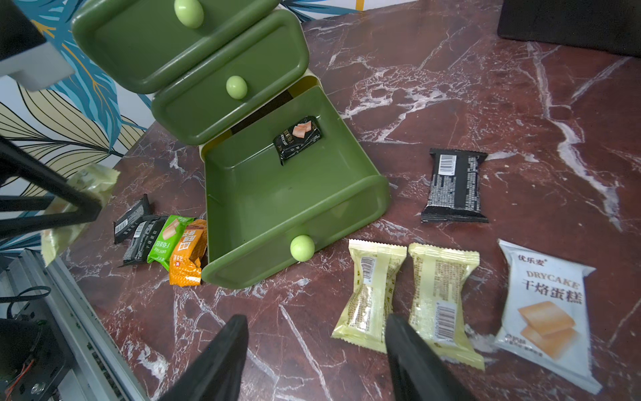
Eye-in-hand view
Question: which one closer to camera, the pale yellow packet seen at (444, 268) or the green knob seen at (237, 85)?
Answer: the pale yellow packet

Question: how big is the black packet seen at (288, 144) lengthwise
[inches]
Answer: around 2.7 in

